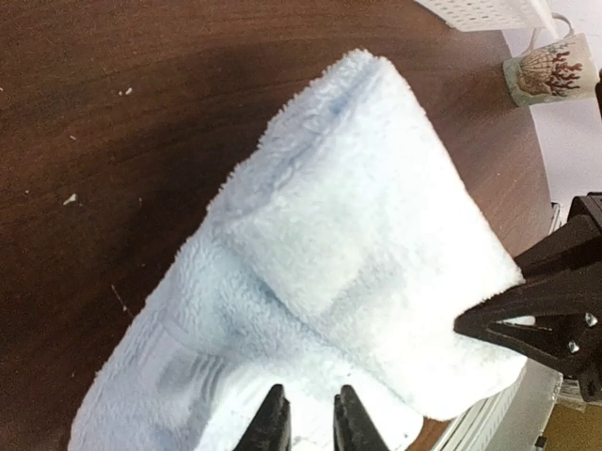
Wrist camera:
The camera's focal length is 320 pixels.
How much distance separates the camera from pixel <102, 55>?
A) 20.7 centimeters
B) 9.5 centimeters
B

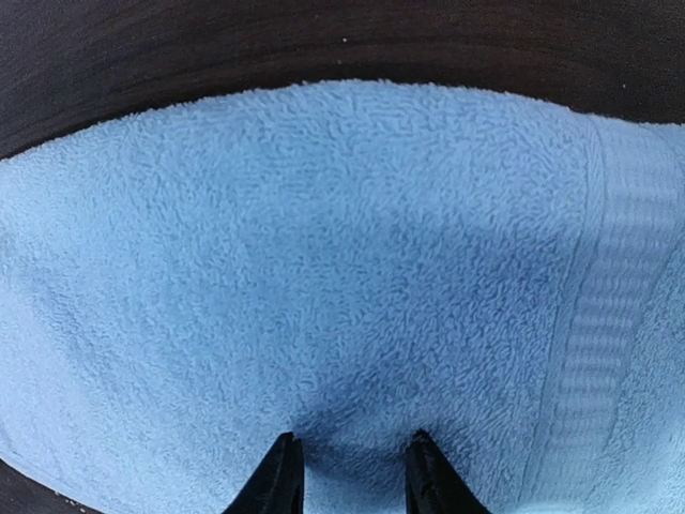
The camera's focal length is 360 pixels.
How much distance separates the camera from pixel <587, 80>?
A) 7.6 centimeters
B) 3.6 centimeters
A

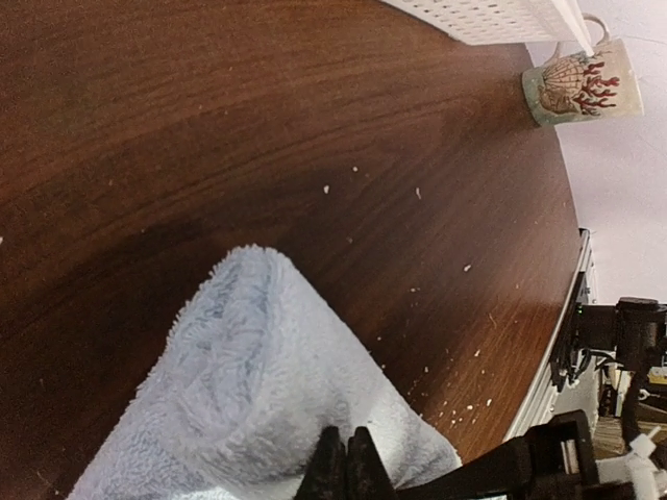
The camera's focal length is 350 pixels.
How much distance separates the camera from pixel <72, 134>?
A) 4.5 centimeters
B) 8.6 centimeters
B

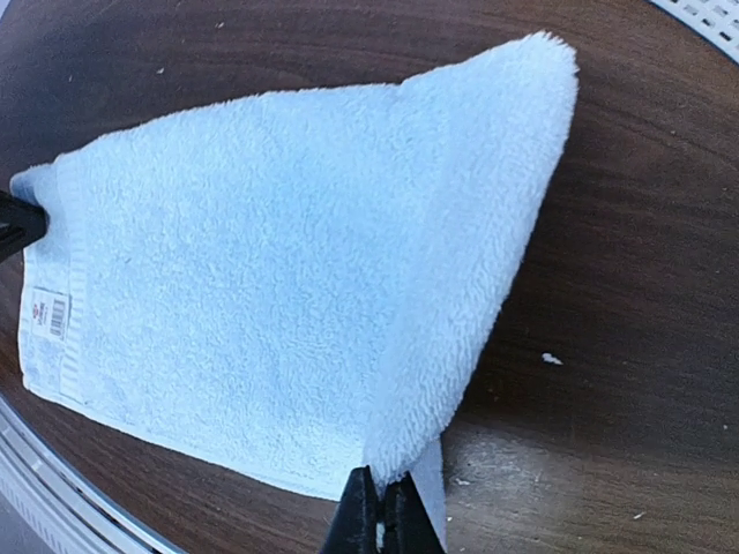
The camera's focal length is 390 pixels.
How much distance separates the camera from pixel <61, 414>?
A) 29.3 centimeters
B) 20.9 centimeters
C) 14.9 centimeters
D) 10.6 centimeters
B

